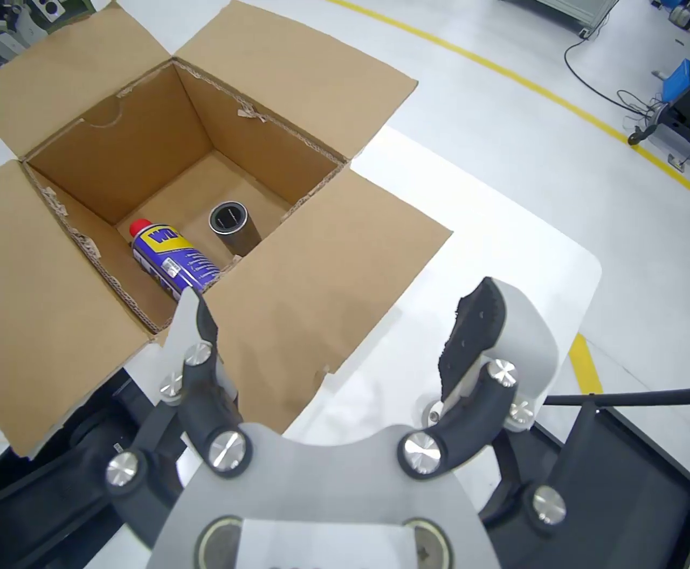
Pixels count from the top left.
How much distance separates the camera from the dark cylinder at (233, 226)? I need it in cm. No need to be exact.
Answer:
35 centimeters.
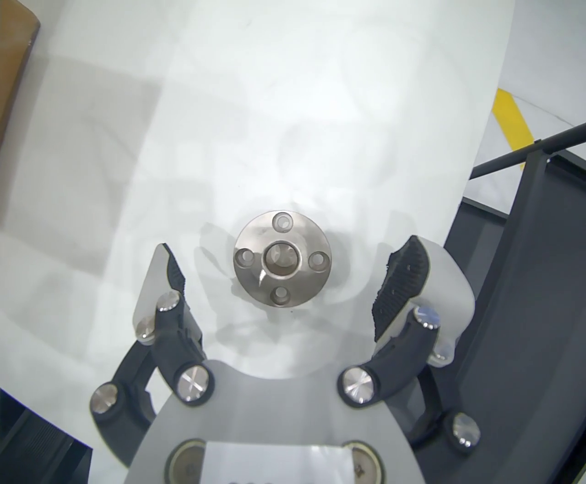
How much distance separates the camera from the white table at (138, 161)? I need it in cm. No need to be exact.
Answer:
15 centimeters.
